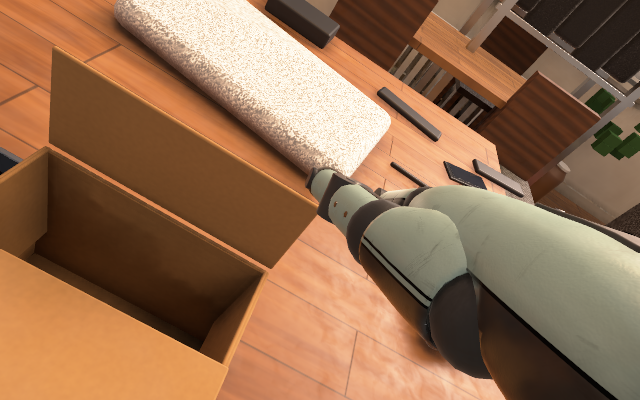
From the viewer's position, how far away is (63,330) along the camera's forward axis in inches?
10.41

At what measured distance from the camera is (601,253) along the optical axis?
2.69 inches

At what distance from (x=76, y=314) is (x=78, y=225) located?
0.153m

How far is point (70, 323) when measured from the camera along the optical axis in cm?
26.9

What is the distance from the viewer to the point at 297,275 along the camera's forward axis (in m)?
0.611

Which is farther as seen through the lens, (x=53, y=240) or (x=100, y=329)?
(x=53, y=240)

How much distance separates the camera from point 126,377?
10.44 inches

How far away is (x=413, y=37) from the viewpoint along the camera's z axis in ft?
6.115

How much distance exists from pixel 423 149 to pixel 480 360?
106.8 centimetres

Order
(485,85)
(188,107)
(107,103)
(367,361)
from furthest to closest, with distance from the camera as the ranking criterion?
(485,85) → (188,107) → (367,361) → (107,103)

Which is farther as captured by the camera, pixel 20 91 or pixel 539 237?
pixel 20 91

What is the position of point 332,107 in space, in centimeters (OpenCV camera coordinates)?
(2.6, -19.3, 87.2)

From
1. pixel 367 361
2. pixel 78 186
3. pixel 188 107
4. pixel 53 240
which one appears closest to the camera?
pixel 78 186

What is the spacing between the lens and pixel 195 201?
1.152 feet

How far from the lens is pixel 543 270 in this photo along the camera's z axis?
0.070 m

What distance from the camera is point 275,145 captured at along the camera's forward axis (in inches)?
29.83

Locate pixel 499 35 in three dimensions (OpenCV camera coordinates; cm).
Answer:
(118.1, -108.2, 274.9)

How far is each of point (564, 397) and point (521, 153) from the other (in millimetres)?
2210

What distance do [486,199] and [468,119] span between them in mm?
3564

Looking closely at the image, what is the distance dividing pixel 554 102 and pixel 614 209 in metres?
2.534

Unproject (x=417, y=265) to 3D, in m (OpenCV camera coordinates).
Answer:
(0.022, 0.015, 0.095)

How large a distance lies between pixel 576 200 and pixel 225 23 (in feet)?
12.541
